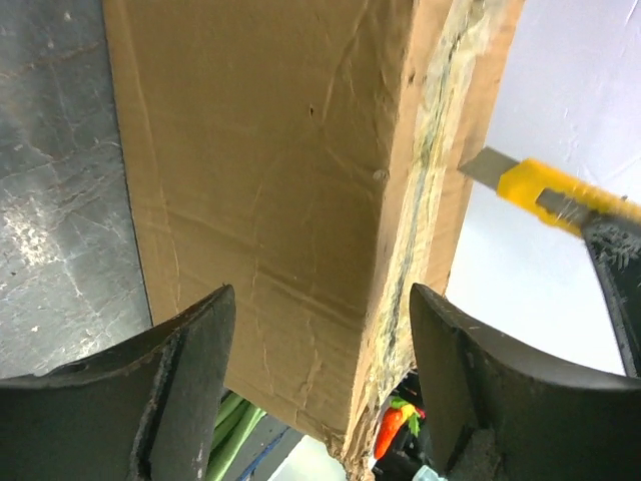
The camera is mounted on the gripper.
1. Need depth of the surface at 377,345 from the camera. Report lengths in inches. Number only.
6.8
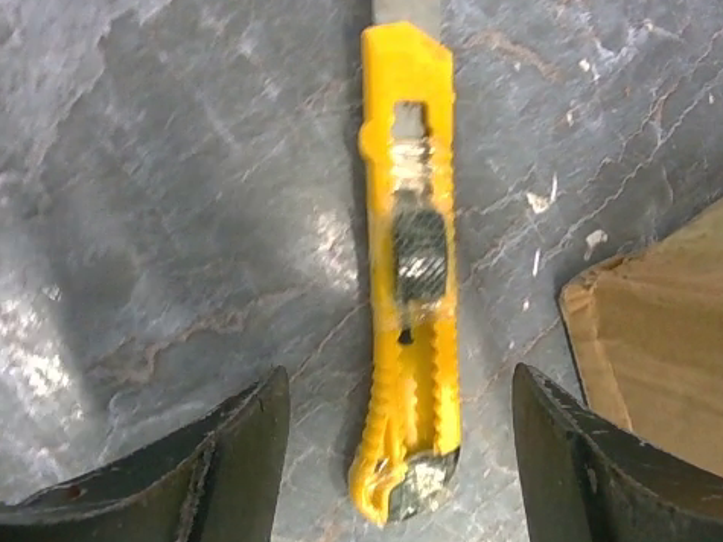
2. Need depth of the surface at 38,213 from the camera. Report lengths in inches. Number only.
5.2
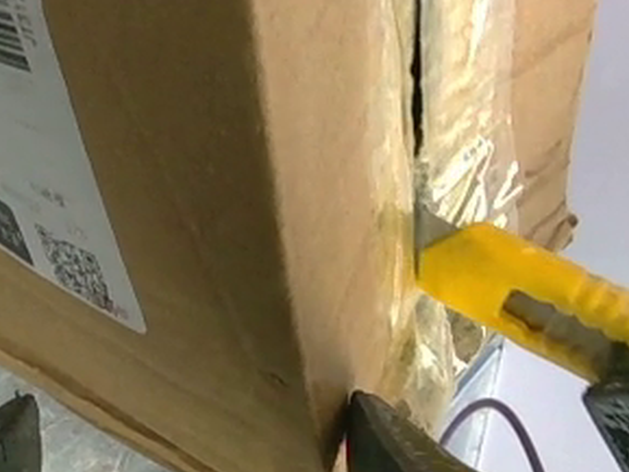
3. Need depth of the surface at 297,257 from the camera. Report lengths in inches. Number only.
4.3
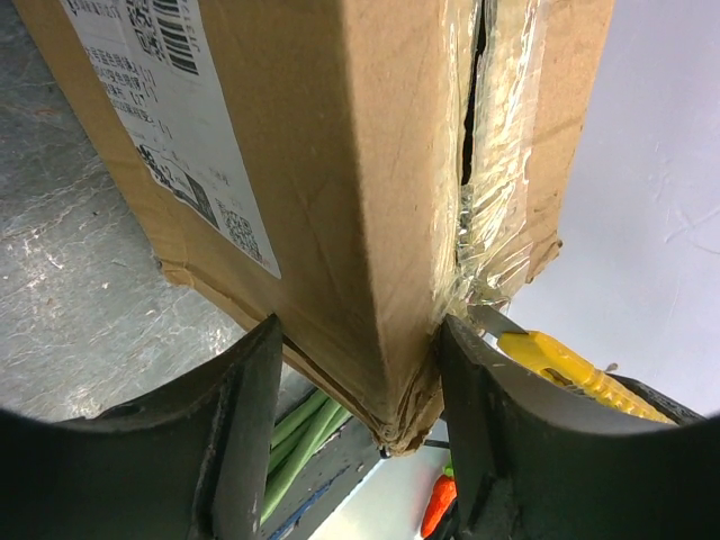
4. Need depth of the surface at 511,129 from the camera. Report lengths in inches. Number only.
4.6
